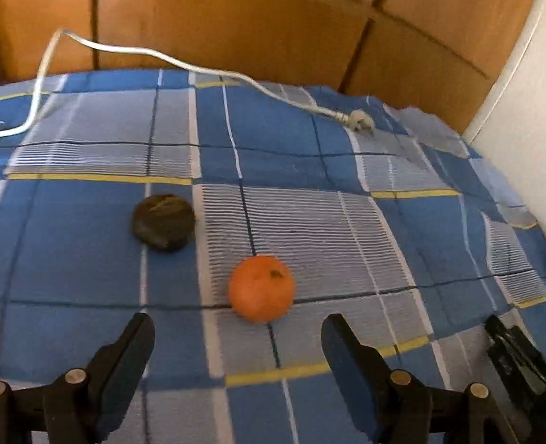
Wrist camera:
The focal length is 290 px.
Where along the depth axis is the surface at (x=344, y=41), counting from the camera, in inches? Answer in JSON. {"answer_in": 15.2}
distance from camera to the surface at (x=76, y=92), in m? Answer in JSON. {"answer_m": 0.266}
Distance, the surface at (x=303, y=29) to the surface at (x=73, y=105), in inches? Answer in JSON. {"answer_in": 12.7}
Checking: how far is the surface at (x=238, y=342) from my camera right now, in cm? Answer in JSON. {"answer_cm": 16.2}
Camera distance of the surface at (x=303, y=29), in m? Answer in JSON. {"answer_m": 0.360}
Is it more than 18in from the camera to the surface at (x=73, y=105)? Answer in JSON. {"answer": false}
